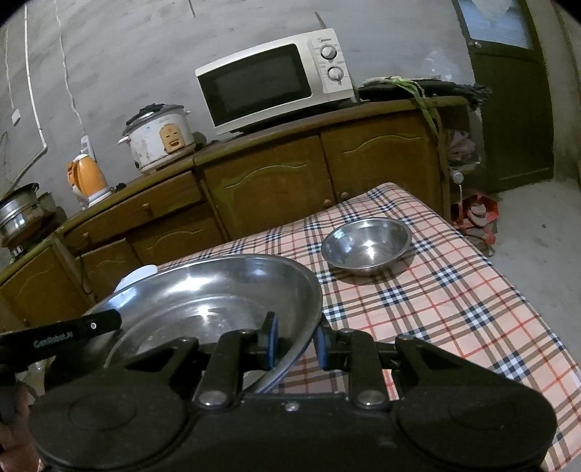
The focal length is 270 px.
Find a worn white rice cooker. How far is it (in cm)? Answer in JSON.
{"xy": [158, 131], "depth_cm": 85.8}
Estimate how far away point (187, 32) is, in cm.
90.0
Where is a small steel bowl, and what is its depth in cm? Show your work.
Pixel: (364, 246)
Edges: (323, 257), (411, 234)
Size in the image = sqrt((411 - 323)^2 + (257 - 234)^2) = 91 px
Real size ≈ 16.7 cm
Depth = focal length * real size / size in the image = 270 * 16.7 / 91 = 49.5 cm
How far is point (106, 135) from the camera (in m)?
1.136
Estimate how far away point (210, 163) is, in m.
0.781
